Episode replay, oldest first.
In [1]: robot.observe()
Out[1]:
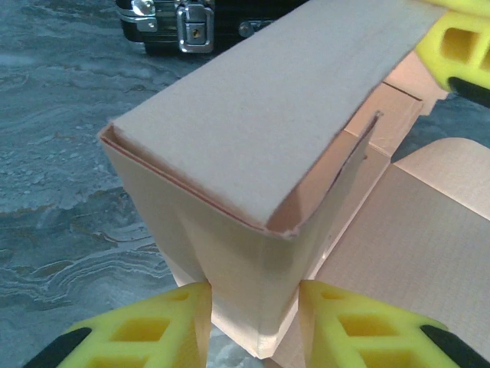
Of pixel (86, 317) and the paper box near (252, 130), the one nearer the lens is the paper box near (252, 130).
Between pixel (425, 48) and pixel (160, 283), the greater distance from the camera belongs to pixel (160, 283).
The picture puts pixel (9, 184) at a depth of 16 cm.
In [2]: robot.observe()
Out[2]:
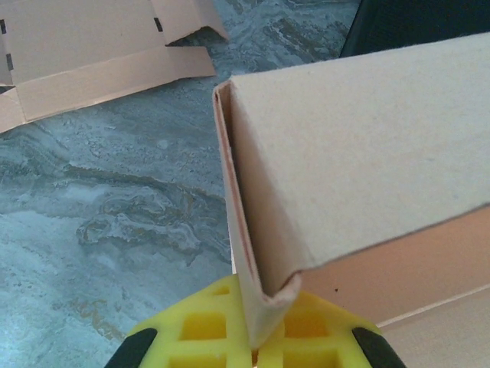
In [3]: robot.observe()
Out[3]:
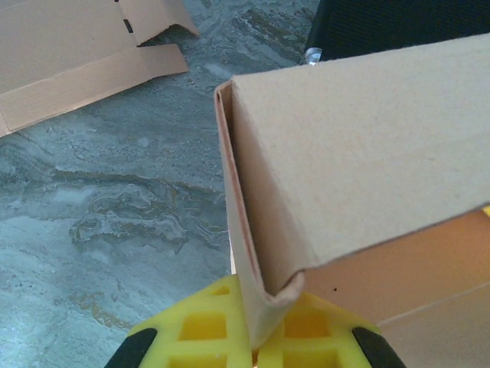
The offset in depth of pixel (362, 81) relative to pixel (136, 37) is -24 cm.
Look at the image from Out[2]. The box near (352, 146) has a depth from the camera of 6 cm.
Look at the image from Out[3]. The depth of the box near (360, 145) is 6 cm.
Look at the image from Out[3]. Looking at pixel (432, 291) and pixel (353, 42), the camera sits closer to pixel (432, 291).
